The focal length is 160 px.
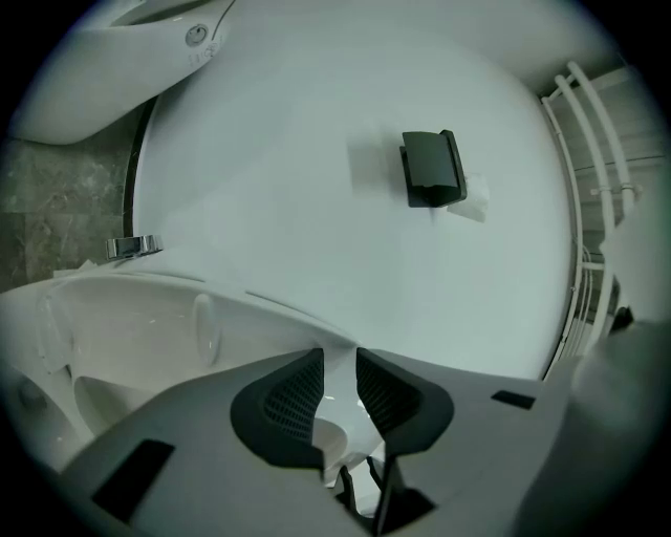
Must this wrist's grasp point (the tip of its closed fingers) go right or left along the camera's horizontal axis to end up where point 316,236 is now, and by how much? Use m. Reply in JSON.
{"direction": "left", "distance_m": 0.062}

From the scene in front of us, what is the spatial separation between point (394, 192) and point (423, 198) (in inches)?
3.13

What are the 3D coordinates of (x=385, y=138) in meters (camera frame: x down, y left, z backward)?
(-0.351, -0.125, -0.344)

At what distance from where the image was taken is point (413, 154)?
27.1 cm

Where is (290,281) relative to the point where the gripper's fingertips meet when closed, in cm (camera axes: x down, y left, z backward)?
(-2.4, 12.5, -27.1)

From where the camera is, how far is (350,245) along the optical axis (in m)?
0.378

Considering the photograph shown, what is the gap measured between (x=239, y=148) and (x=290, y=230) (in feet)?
0.912

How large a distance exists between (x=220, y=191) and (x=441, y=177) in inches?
20.85

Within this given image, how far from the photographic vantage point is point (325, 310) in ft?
1.299

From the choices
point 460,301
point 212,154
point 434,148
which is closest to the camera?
point 434,148

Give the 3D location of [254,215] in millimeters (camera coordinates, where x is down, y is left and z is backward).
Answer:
(-134, 207, -352)

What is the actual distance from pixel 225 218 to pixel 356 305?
40.7 centimetres

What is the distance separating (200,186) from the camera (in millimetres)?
325

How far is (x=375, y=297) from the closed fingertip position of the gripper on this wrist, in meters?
0.304

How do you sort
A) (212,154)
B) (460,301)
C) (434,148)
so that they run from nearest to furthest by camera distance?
(434,148), (212,154), (460,301)

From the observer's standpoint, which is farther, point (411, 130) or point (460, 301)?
point (460, 301)

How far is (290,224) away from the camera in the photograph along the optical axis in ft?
1.187

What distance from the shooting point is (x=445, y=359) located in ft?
1.495

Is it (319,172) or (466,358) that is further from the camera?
(466,358)

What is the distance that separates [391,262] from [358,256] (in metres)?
0.089

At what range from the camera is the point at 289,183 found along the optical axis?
0.347 metres

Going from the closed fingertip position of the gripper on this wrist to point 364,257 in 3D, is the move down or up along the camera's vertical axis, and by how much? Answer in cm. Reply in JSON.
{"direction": "up", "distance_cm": 8.4}

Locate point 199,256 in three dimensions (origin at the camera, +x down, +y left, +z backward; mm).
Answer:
(-37, 382, -353)

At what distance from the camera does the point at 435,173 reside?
27.0 cm

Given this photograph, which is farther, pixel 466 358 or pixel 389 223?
pixel 466 358

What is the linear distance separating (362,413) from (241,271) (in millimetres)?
613

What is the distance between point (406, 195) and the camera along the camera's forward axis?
0.370 meters
